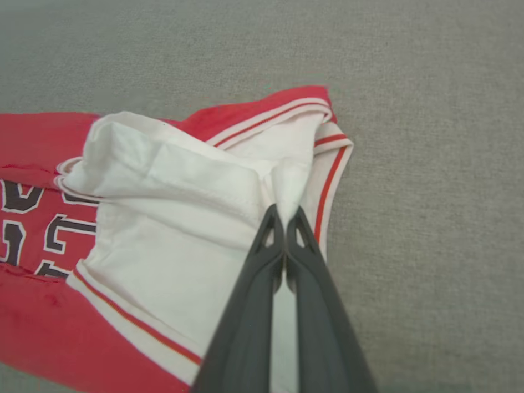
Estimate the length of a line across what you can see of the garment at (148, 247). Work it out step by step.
True size ≈ 13.3 cm
Edges: (136, 115), (159, 364)
Apparent size = √((159 - 136)² + (364 - 115)²) = 250 px
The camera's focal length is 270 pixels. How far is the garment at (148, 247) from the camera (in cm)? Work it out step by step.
Distance = focal length × true size / apparent size = 270 × 13.3 / 250 = 14.4 cm
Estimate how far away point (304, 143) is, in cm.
14.6
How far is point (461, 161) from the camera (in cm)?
16.1
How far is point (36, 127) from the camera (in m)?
0.20
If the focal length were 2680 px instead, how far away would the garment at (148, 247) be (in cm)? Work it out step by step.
Distance = focal length × true size / apparent size = 2680 × 13.3 / 250 = 142.6 cm
